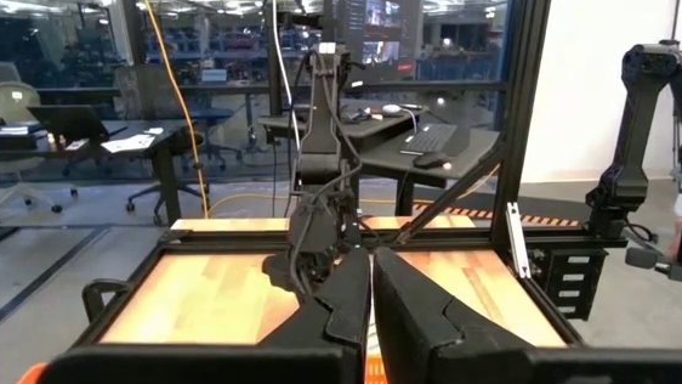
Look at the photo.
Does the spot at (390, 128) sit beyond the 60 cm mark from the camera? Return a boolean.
True
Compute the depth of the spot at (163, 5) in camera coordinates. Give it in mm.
It's 3340 mm away.
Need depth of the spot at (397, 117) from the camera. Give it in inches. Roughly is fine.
Its depth is about 60 in.
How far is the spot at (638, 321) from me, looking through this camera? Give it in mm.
The spot at (638, 321) sits about 1897 mm away.
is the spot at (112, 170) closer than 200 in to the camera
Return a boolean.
True
